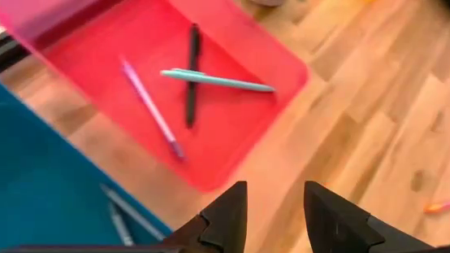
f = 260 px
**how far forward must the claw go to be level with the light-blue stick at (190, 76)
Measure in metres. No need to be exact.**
0.23 m

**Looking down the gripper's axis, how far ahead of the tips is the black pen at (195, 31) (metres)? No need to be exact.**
0.28 m

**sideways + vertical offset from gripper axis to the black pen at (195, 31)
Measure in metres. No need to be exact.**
Left by 0.09 m, up by 0.08 m

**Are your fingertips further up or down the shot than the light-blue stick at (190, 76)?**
Down

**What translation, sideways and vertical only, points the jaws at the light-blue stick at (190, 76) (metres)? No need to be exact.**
Left by 0.09 m, up by 0.03 m

